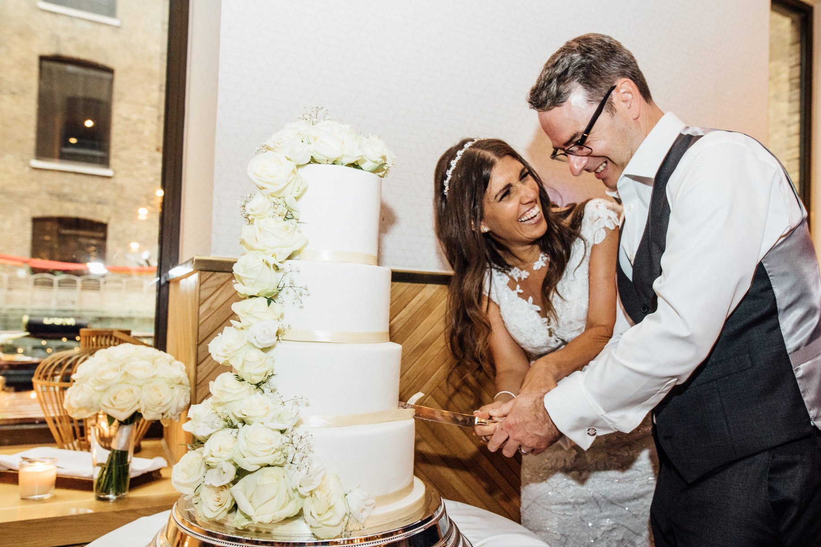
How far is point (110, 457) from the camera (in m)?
2.17
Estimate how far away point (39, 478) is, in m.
2.12
